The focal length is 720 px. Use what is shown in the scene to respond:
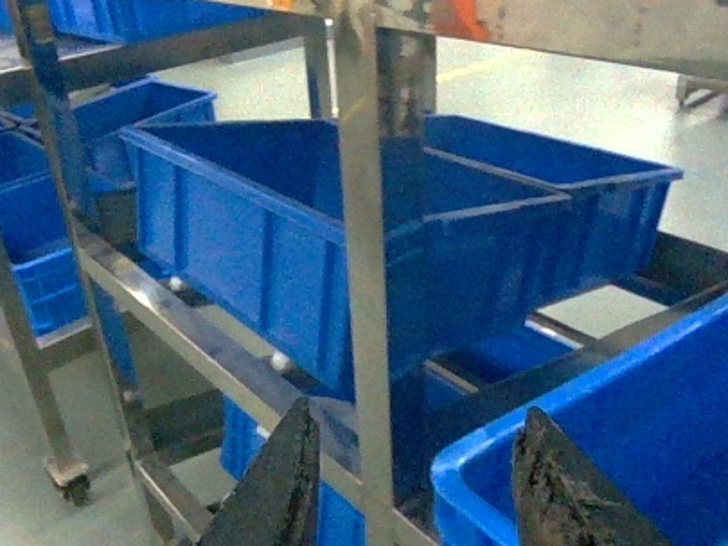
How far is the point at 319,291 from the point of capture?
684 millimetres

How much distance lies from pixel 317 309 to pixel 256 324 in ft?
0.42

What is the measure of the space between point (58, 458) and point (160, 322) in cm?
74.6

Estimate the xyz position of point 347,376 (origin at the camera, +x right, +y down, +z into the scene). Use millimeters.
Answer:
(-17, 102, 711)

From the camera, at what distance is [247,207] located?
2.460 feet

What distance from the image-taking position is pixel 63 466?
1435 mm

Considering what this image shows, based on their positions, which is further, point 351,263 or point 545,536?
point 351,263

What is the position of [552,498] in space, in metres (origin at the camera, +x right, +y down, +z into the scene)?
(0.022, 0.026, 0.084)

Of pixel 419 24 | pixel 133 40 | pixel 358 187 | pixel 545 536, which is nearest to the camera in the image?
pixel 545 536

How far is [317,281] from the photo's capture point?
2.242 feet

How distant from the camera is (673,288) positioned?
1.13 metres

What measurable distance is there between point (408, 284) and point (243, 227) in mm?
318

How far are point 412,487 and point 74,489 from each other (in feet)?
3.65

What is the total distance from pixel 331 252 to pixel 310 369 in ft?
0.47

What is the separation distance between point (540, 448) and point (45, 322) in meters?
1.41

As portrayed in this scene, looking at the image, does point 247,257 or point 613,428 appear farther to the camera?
point 247,257

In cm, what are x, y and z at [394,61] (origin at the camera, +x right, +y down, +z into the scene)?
(1.7, -12.2, 41.7)

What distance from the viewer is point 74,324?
1383 mm

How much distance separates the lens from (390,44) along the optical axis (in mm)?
412

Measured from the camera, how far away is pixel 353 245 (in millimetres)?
487

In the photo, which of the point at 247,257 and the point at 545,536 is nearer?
the point at 545,536

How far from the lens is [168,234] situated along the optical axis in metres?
0.92

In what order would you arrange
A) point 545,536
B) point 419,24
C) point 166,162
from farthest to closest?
point 166,162, point 419,24, point 545,536
